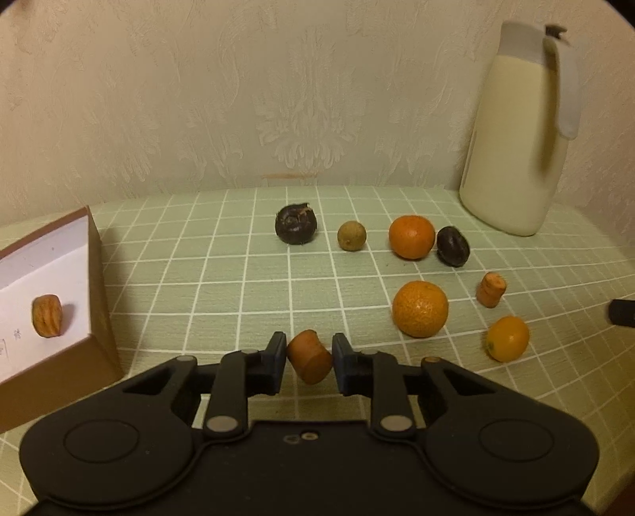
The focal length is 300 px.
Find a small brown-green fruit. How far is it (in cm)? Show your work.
Location: (351, 235)
Opposite edges: (351, 220), (351, 251)
Size in pixels = 251 − 220 = 31 px
Real size ≈ 2.8 cm
Distance = focal length × real size ÷ size in pixels = 300 × 2.8 ÷ 31 = 27.1 cm
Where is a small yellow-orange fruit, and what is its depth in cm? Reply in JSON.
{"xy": [508, 338], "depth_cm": 16.1}
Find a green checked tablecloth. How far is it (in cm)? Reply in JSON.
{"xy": [222, 274], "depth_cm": 24.1}
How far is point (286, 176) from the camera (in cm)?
38.5
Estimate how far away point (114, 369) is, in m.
0.150
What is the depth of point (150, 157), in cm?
34.0
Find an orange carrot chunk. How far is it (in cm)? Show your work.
Location: (310, 356)
Opposite edges: (294, 336), (323, 379)
Size in pixels = √((323 − 294)² + (379 − 336)²) = 52 px
Real size ≈ 2.5 cm
Distance = focal length × real size ÷ size in pixels = 300 × 2.5 ÷ 52 = 14.4 cm
